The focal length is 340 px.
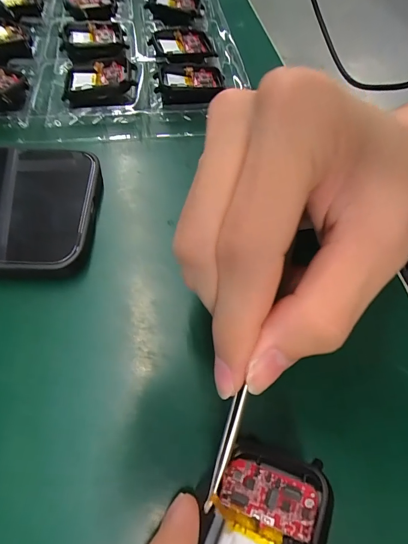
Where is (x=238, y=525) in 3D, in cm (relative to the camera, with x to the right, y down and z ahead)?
(1.0, 7.8, 10.5)

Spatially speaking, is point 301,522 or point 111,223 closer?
point 301,522

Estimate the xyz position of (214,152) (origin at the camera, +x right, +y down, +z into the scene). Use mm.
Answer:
(4, -41, 116)

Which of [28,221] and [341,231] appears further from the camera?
[28,221]

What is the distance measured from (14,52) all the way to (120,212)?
13.2 cm

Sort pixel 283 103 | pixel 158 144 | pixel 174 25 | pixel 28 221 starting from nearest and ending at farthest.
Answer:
pixel 283 103 → pixel 158 144 → pixel 174 25 → pixel 28 221

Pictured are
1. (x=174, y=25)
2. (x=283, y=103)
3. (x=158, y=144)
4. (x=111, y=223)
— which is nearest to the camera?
(x=283, y=103)

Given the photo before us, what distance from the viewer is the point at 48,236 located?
1.910 ft

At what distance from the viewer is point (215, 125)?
0.12m

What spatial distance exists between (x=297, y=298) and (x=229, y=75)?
20.5 cm

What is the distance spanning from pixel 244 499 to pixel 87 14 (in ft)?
1.11

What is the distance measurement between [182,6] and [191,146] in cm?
17.1

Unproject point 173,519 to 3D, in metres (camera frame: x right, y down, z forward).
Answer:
(-0.009, 0.072, 0.099)

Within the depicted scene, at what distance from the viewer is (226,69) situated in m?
0.25

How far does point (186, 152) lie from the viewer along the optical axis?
22.5 cm

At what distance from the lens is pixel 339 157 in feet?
0.37

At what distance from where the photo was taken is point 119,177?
0.23 m

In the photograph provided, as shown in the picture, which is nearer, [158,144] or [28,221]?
[158,144]

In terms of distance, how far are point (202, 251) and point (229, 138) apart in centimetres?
3.9

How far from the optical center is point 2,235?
1.911 ft

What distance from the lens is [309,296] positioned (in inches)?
4.21

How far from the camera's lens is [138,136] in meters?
0.22

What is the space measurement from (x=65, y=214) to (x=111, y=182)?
1.221 feet
